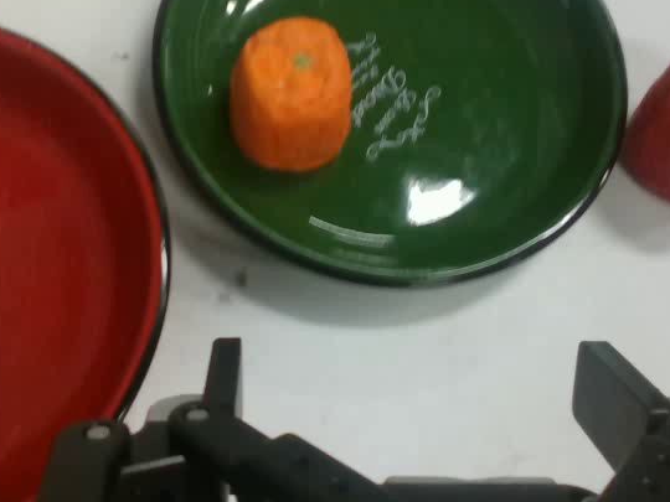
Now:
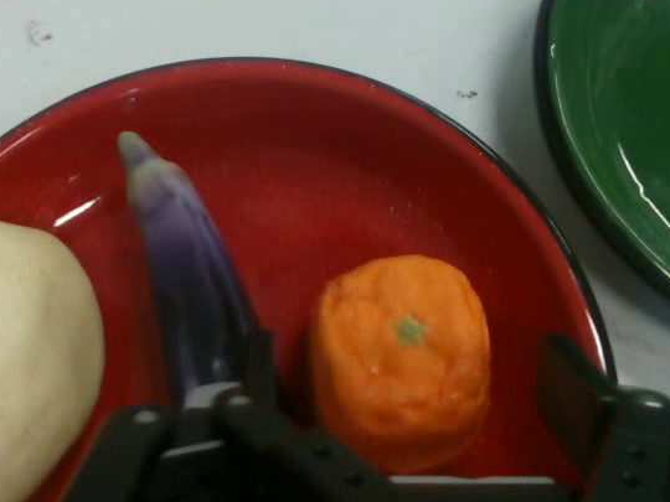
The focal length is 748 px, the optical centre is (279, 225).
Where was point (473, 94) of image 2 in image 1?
[124, 57]
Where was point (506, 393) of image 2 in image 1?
[116, 275]
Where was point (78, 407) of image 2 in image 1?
out of view
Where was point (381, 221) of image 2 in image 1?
[41, 152]
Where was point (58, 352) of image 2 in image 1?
out of view
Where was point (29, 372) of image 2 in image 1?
out of view
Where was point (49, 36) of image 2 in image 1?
out of view
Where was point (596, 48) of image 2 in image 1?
[210, 30]
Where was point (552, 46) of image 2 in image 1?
[166, 27]
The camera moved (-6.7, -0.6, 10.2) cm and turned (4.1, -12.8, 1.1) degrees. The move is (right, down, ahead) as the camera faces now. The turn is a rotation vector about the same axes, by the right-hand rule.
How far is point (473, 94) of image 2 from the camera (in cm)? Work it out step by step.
Same point in image 1: (124, 57)
Lens distortion: small
Without the rotation = (124, 57) rotated by (-4.1, 12.8, -1.1) degrees = (292, 117)
Shift in x = 292 - 473 = -181 px
Pixels from centre = 292 - 279 = 13 px
Depth = (focal length * move right - pixels from centre * move ahead) / shift = (748 * (-6.7) - 13 * 10.2) / (-181) = (-5011.6 - 132.6) / (-181) = -5144.2 / (-181) = 28.4 cm
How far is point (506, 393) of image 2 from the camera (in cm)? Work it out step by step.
Same point in image 1: (116, 275)
Lens distortion: small
Without the rotation = (116, 275) rotated by (-4.1, 12.8, -1.1) degrees = (287, 329)
Shift in x = 287 - 506 = -219 px
Pixels from centre = 287 - 279 = 8 px
Depth = (focal length * move right - pixels from centre * move ahead) / shift = (748 * (-6.7) - 8 * 10.2) / (-219) = (-5011.6 - 81.6) / (-219) = -5093.2 / (-219) = 23.3 cm
